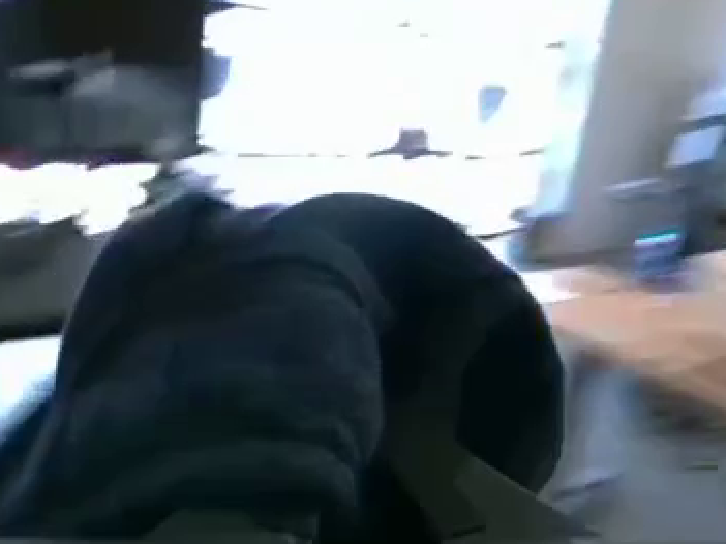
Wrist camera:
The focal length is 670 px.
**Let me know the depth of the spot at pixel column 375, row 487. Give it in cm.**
7.5 centimeters

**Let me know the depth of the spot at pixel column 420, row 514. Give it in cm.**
6.3 centimeters

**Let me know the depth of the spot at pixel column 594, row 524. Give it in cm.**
258.7 centimeters

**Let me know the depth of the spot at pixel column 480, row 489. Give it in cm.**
6.8 centimeters

